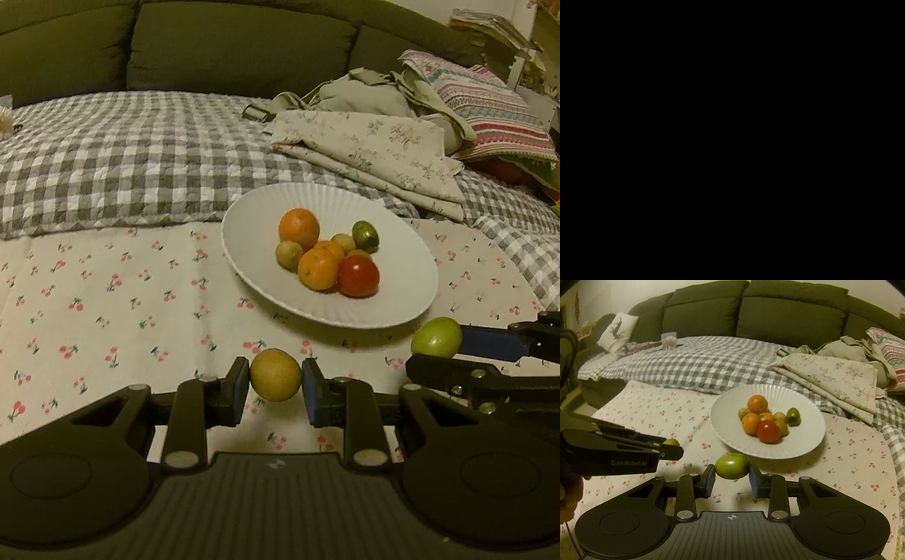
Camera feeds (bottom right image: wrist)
nearer of the green fruit at (x=732, y=466) and the spot at (x=679, y=350) - The green fruit at (x=732, y=466)
the spot at (x=691, y=331) depth from viewpoint - 33in
the spot at (x=816, y=419) camera range - 11in
the spot at (x=674, y=463) depth (from camera) - 10in
the spot at (x=715, y=457) depth - 10in
the spot at (x=713, y=292) distance from lens - 29in
measured depth of the spot at (x=628, y=394) - 18in
